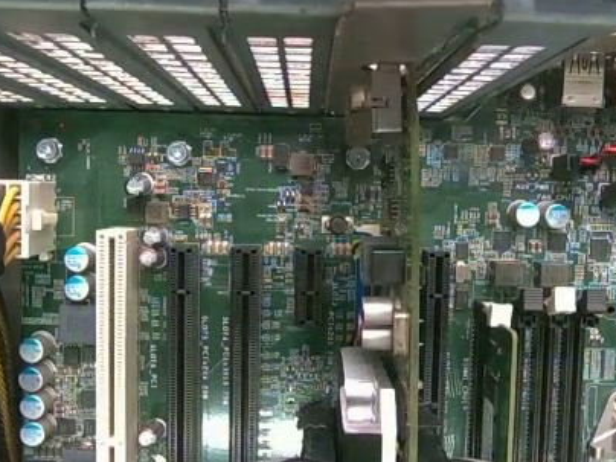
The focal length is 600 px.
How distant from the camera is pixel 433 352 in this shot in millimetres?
196

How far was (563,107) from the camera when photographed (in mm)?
184

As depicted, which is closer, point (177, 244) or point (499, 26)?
point (499, 26)

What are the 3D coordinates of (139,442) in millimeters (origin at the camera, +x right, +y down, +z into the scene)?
(-54, 68, 195)

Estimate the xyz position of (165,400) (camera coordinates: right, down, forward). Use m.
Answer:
(-0.047, 0.056, 0.201)

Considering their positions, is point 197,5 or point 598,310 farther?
point 598,310

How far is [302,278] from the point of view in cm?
19.6

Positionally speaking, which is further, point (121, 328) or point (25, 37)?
point (121, 328)

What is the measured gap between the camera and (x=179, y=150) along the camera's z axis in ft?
0.648

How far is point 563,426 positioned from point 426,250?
7.8cm

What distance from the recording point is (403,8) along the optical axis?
0.290 feet

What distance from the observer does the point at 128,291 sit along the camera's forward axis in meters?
0.191

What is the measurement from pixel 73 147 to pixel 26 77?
5.5cm

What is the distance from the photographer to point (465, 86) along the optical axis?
14.2 cm

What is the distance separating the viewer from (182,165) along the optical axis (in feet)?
0.649

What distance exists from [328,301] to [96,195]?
0.083 m

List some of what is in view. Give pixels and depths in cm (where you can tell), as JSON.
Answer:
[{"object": "gpu", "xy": [407, 249]}, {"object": "motherboard", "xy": [259, 180], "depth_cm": 19.8}]

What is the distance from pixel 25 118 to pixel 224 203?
0.230ft
